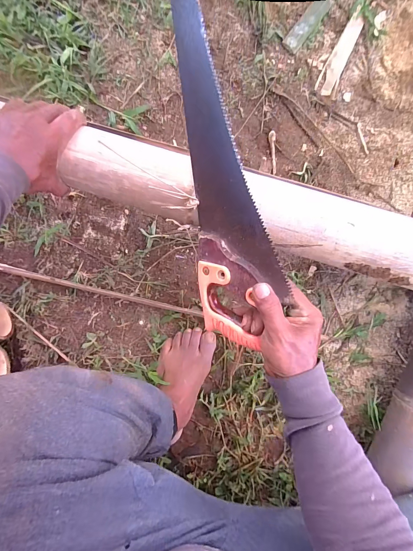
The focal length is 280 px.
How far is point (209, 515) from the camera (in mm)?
345

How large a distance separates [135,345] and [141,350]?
0.015m

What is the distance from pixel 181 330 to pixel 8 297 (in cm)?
35.2

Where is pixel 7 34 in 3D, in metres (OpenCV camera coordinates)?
(-0.404, -0.490, 0.578)

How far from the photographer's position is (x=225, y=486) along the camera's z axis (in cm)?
54.3

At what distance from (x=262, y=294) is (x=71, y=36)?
646 mm

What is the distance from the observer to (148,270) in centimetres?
56.8

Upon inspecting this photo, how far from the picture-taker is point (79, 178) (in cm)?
40.4

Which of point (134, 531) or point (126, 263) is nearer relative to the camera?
point (134, 531)

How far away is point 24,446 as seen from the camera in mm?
198

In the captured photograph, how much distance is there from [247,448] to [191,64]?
0.632m

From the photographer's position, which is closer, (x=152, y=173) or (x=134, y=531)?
(x=134, y=531)

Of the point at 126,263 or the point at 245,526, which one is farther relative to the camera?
the point at 126,263

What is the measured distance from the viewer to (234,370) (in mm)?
561

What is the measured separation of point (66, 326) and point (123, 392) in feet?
0.894

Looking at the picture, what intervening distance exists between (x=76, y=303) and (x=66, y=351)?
95 mm

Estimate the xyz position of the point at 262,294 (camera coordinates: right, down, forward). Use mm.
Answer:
(62, 21, 315)

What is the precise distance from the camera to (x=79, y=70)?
574 mm

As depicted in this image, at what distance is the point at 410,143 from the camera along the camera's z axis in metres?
0.606

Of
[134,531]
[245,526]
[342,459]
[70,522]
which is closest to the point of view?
[70,522]

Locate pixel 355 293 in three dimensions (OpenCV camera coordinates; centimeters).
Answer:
(30.3, 3.6, 58.0)

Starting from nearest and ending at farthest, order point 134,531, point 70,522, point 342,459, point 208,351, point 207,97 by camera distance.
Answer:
point 70,522 < point 134,531 < point 342,459 < point 207,97 < point 208,351

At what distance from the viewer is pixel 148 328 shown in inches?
22.42
